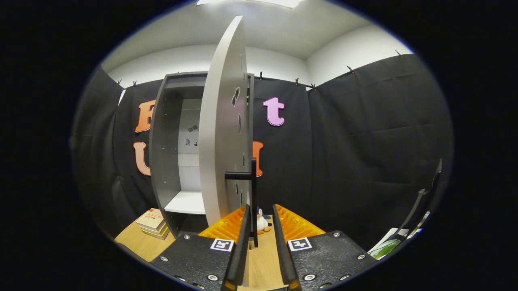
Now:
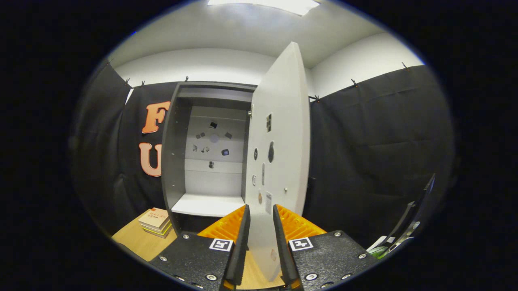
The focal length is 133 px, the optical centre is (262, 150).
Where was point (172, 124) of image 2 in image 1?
[160, 117]
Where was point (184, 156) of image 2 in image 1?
[177, 151]
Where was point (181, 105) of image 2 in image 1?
[169, 96]
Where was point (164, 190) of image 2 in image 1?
[155, 188]
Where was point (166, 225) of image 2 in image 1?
[164, 226]
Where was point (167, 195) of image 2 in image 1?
[158, 192]
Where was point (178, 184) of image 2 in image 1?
[171, 181]
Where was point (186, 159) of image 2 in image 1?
[179, 154]
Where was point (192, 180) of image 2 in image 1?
[187, 177]
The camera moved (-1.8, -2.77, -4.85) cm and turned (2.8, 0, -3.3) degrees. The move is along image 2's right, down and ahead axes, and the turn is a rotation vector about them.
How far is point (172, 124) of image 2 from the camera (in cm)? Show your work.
Match in image 1: (160, 117)
Lens distortion: too large to triangulate
Depth ≈ 44.9 cm
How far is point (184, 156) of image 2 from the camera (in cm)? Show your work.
Match in image 1: (177, 151)
Lens distortion: too large to triangulate
Depth ≈ 68.4 cm
